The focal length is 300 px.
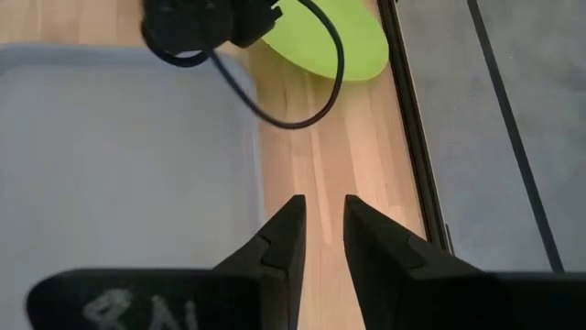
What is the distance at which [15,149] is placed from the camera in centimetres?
36.1

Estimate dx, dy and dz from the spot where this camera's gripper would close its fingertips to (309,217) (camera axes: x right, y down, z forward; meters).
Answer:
(0.013, 0.055, 0.307)

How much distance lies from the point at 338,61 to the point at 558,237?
5.663 feet

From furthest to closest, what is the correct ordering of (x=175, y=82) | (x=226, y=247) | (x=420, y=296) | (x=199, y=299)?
(x=175, y=82), (x=226, y=247), (x=420, y=296), (x=199, y=299)

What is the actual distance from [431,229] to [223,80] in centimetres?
37.9

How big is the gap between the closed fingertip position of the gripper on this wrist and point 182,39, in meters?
0.187

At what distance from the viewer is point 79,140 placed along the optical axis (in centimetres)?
37.9

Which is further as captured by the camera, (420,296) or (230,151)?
(230,151)

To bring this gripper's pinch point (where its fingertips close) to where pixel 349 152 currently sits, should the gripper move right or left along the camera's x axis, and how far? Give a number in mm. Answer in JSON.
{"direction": "right", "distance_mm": 76}

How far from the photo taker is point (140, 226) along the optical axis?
36.8cm

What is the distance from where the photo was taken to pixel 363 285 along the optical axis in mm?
83

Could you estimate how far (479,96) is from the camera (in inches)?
64.28

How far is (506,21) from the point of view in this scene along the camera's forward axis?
184.0cm

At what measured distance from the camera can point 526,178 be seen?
1.551 metres

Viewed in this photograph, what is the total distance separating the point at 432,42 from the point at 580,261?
136.1 cm

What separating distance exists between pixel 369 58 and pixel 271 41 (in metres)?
0.165

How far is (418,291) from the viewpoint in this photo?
0.056m

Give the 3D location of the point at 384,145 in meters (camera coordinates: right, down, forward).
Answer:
(0.145, -0.031, 0.470)

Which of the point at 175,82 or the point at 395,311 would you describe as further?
the point at 175,82

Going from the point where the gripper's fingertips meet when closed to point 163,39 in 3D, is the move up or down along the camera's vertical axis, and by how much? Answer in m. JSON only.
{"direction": "up", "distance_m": 0.111}

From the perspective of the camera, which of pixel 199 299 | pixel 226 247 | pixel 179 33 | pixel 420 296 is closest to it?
pixel 199 299

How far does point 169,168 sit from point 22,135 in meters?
0.182

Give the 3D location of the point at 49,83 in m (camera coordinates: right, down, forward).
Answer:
(-0.321, -0.107, 0.388)

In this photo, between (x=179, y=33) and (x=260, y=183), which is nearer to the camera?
(x=179, y=33)

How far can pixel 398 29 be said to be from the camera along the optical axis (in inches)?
20.47

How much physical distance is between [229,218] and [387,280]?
1.130 feet

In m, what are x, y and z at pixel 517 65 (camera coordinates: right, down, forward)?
(1.348, -0.594, 1.756)
